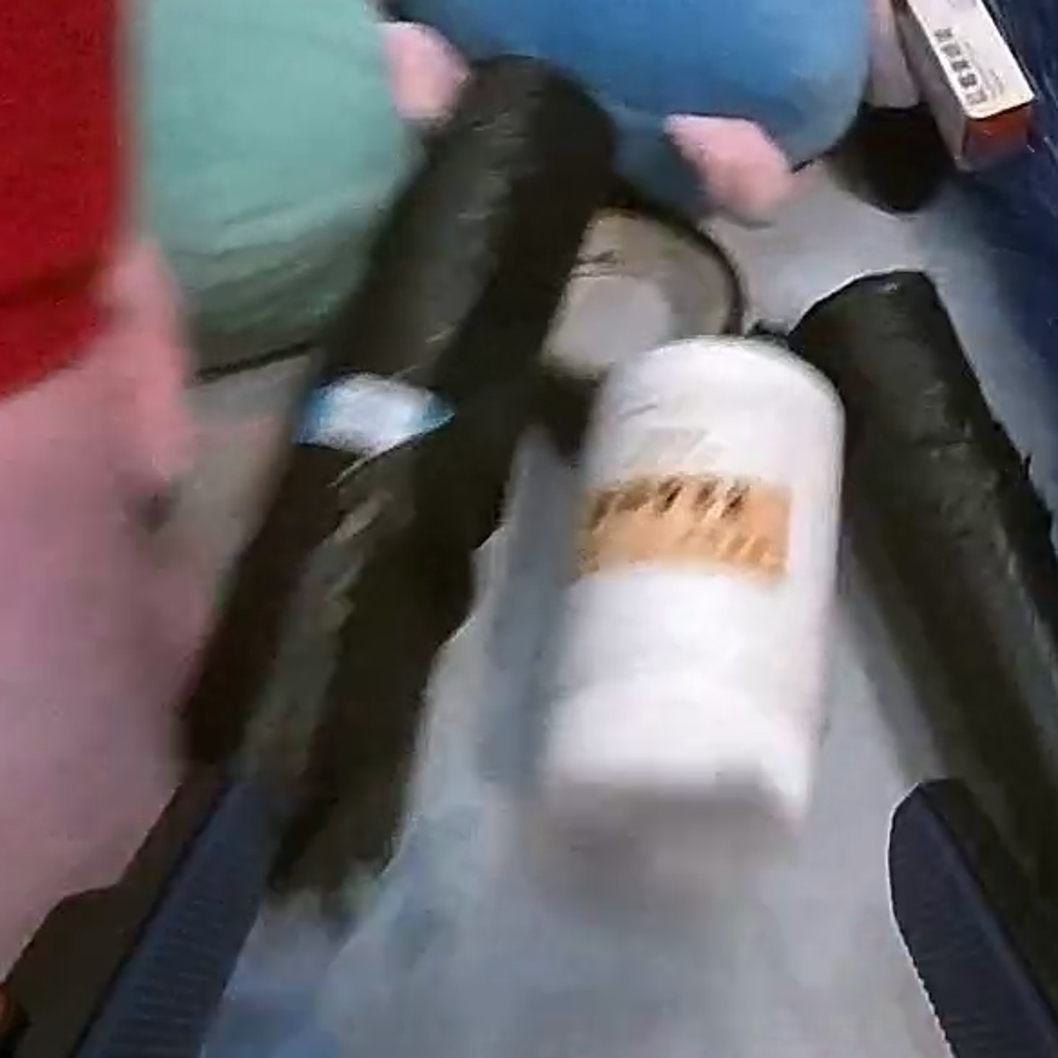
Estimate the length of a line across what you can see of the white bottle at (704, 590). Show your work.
Real size ≈ 4.1 cm
Endpoints: (573, 578), (833, 602)
Size in pixels = √((833 - 573)² + (602 - 578)²) = 261 px
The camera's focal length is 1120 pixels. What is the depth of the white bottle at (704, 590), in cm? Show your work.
Distance from the camera = focal length · real size / size in pixels = 1120 · 4.1 / 261 = 17.6 cm
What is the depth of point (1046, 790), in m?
0.167
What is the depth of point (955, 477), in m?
0.191
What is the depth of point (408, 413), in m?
0.177
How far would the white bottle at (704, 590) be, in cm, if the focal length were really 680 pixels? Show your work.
Distance from the camera = focal length · real size / size in pixels = 680 · 4.1 / 261 = 10.7 cm
